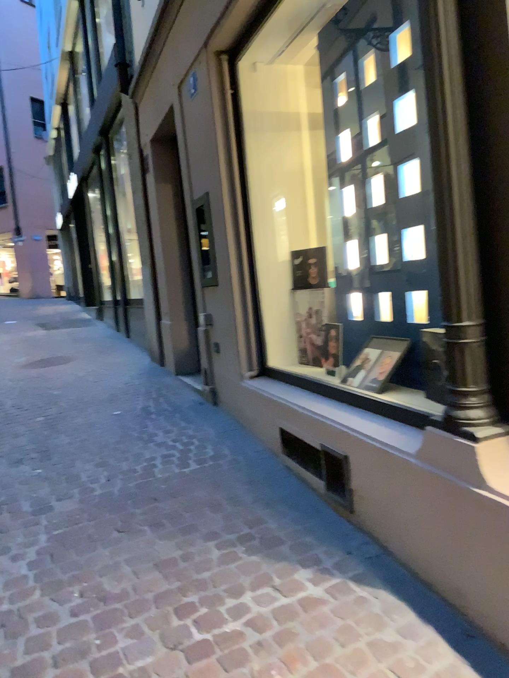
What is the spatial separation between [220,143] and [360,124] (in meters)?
1.10

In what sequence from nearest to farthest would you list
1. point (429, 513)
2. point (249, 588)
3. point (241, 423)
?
point (429, 513)
point (249, 588)
point (241, 423)

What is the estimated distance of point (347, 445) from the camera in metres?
2.36

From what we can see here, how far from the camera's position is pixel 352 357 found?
10.6 ft

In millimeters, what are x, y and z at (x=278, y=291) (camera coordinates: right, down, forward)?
(163, -263, 3686)

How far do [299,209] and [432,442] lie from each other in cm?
228

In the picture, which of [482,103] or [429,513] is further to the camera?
[429,513]

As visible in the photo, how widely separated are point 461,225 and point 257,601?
4.57 feet

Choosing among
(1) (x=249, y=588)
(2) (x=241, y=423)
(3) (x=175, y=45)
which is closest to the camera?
(1) (x=249, y=588)

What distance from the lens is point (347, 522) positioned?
238 cm

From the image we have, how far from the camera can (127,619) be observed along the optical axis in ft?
6.23

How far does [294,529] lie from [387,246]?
137 centimetres

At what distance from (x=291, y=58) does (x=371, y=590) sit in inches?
121

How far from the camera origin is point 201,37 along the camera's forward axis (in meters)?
3.65

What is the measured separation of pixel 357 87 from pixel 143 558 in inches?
94.5

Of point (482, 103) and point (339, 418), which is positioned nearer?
point (482, 103)

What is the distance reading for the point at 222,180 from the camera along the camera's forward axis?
365 centimetres

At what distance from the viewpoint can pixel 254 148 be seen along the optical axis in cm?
363

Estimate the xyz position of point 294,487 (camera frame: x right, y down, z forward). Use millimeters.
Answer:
(203, 771, 2793)

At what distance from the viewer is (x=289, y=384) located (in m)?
3.22

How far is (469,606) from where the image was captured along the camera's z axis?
5.53 ft

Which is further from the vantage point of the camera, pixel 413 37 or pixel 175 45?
pixel 175 45

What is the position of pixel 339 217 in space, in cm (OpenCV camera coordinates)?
(47, -63, 309)
